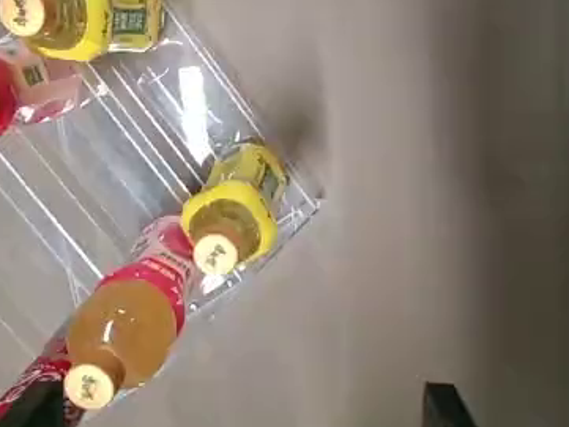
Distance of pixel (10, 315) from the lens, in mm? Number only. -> 667
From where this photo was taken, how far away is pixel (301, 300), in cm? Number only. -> 64.1
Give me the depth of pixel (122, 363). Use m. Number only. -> 0.359
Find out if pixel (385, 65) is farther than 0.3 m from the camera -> yes
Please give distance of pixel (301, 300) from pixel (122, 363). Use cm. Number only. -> 30.3
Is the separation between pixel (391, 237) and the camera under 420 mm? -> no
